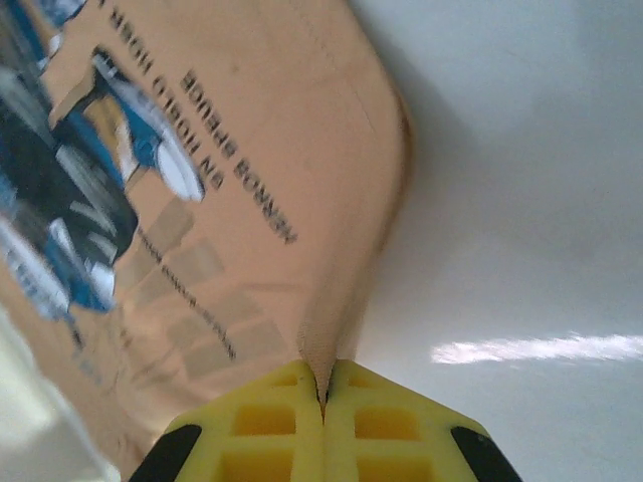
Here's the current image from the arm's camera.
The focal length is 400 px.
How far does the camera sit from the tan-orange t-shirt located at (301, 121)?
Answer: Approximately 12.9 cm.
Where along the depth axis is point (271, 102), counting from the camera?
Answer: Approximately 13.2 cm.
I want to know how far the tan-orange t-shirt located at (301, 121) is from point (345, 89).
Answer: Approximately 1.9 cm.
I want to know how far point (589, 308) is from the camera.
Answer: Approximately 10.5 cm.
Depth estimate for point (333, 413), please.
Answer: Approximately 6.8 cm.
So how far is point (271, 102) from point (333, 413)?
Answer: Approximately 10.1 cm.
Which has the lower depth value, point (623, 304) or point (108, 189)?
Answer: Point (623, 304).
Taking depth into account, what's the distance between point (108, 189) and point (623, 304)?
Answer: Approximately 21.5 cm.
